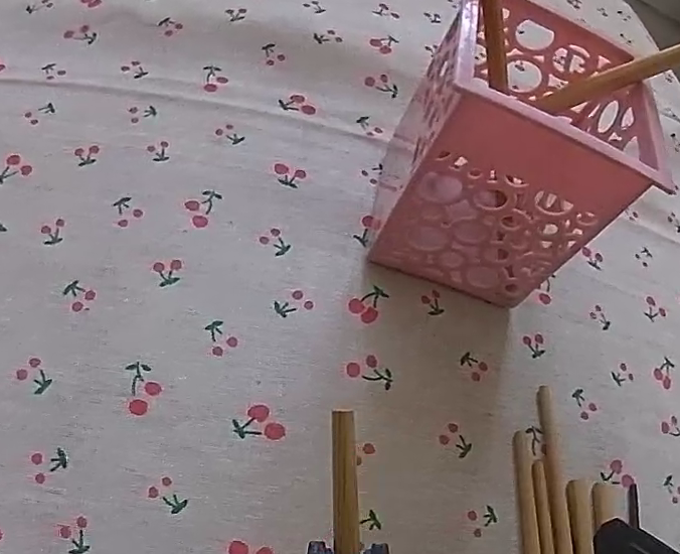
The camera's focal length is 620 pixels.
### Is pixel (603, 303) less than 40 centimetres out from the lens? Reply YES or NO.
YES.

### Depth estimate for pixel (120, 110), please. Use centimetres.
25.8 centimetres.

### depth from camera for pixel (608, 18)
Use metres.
0.438 metres.

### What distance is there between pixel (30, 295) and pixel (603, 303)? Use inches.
9.8 inches.

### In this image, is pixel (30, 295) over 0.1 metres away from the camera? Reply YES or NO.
YES.

